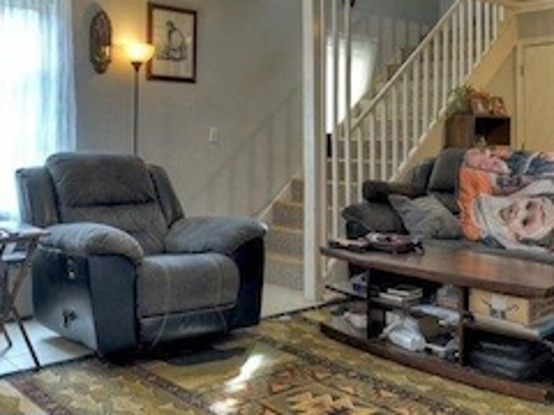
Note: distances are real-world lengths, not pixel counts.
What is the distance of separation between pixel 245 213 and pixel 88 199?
219 cm

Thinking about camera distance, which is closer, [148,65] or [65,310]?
[65,310]

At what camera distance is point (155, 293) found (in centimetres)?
332

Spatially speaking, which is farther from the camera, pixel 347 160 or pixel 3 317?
pixel 347 160

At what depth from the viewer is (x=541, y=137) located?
675cm

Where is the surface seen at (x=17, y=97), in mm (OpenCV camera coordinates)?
(-1647, -690, 4087)

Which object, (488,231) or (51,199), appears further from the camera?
(488,231)

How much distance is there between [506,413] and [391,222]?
1.67 meters

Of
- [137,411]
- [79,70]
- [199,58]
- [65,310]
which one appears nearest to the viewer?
[137,411]

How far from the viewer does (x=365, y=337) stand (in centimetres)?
374

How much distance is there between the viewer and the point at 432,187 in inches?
192

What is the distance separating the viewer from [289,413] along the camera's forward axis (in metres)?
2.87

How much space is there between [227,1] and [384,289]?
2.86 m

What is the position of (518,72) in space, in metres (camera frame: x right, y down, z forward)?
(2.23, -1.30, 6.76)

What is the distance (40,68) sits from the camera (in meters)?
4.18

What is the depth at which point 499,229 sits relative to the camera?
4.41m

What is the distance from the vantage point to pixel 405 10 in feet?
24.0

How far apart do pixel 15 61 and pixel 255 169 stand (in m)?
2.40

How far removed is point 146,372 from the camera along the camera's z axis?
10.7 feet

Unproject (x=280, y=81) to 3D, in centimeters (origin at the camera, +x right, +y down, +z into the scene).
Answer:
(1, -111, 597)

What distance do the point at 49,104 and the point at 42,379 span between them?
188cm

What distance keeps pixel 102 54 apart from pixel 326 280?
2192 mm

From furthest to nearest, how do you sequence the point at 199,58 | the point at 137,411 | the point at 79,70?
the point at 199,58, the point at 79,70, the point at 137,411
